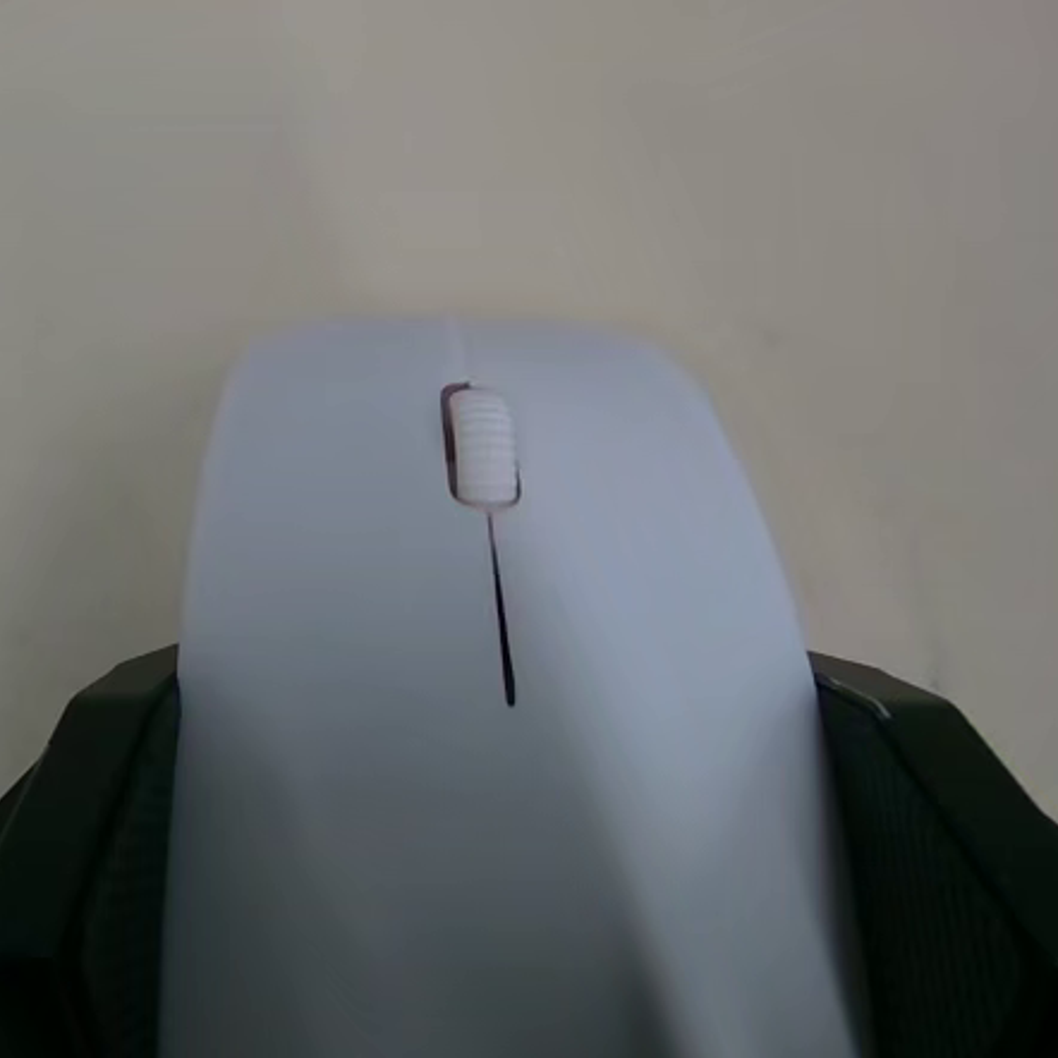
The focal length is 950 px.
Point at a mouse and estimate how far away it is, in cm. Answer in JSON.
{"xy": [506, 884], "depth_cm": 7.3}
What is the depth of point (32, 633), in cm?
10.1
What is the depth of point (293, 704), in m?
0.080
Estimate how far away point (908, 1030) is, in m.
0.070
